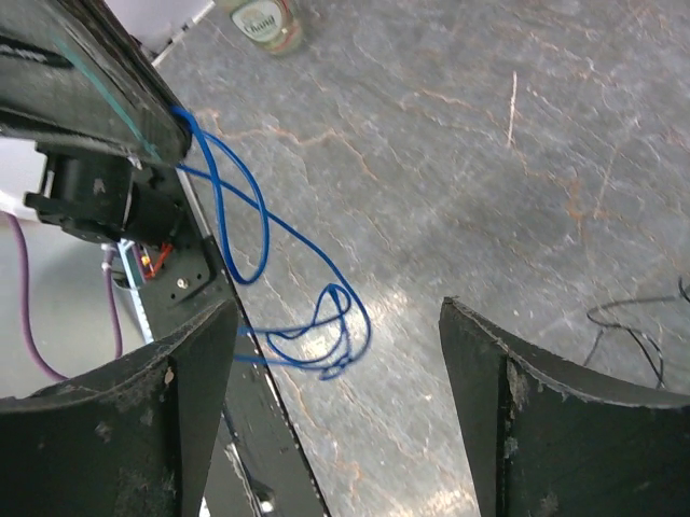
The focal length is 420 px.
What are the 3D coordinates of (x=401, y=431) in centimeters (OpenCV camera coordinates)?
(4.8, 14.1, 34.3)

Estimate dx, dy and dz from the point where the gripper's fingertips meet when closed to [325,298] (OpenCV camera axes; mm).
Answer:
(-15, 19, 245)

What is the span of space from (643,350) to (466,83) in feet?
0.845

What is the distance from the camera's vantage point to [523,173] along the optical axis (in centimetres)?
34.2

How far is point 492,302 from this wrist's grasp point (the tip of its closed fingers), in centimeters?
22.0

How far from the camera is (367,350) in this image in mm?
368

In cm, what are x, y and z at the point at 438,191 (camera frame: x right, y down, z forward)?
(8.3, -6.0, 36.9)

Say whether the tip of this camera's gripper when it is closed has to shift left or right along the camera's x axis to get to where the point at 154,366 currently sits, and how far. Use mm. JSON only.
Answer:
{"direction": "left", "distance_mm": 38}

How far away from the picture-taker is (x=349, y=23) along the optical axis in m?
0.444

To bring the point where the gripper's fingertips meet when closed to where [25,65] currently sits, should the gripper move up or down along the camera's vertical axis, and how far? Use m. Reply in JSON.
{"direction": "up", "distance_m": 0.070}

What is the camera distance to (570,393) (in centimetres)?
7.0

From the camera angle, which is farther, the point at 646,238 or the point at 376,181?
the point at 376,181

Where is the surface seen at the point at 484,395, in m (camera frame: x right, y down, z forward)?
(0.036, 0.034, 0.105)

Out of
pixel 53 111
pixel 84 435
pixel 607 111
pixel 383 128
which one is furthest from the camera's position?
pixel 383 128

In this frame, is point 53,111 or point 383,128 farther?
point 383,128

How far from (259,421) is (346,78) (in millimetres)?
351

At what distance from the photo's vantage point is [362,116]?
41.5 cm

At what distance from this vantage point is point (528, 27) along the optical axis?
0.364 meters

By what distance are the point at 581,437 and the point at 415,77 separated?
0.393 metres

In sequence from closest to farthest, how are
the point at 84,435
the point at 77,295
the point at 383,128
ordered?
1. the point at 84,435
2. the point at 383,128
3. the point at 77,295

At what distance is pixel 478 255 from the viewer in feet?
1.131

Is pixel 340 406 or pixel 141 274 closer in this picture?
pixel 340 406

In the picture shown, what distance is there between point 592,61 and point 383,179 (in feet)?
0.634

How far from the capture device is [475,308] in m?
0.337

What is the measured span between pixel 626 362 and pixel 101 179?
44.0 cm

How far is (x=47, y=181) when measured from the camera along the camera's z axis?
1.136 ft

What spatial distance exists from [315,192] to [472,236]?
0.525 ft
